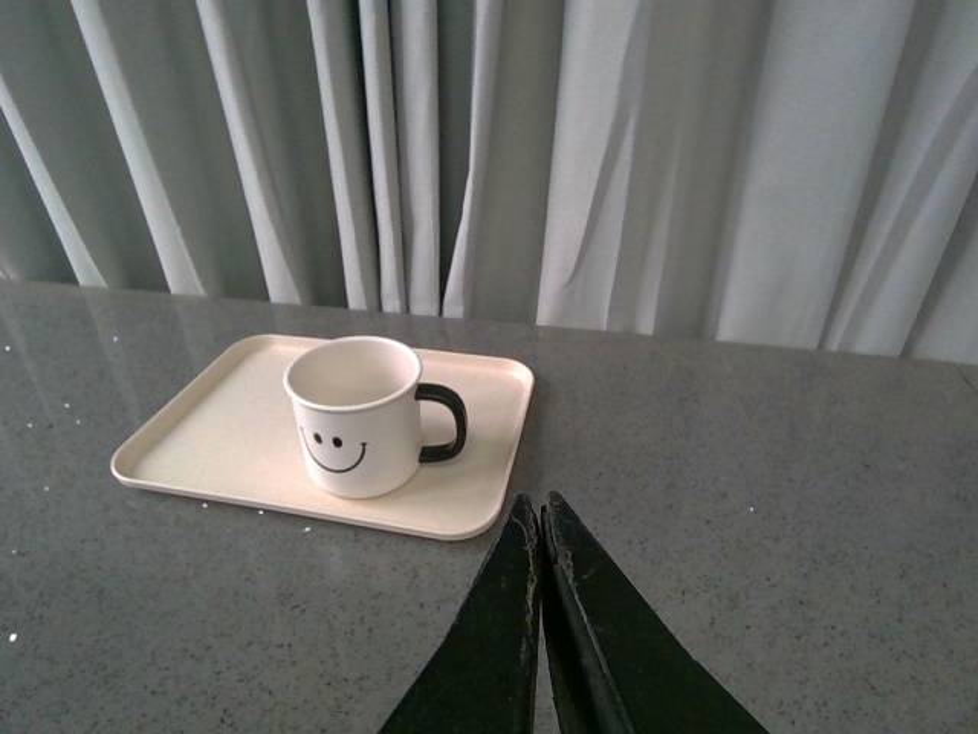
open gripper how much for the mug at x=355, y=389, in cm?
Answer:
10.9 centimetres, roughly.
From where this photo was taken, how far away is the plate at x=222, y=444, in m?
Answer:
The depth is 0.493 metres.
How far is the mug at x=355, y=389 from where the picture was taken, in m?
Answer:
I'd estimate 0.476 metres.
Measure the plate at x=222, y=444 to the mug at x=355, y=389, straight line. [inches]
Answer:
About 4.8 inches.
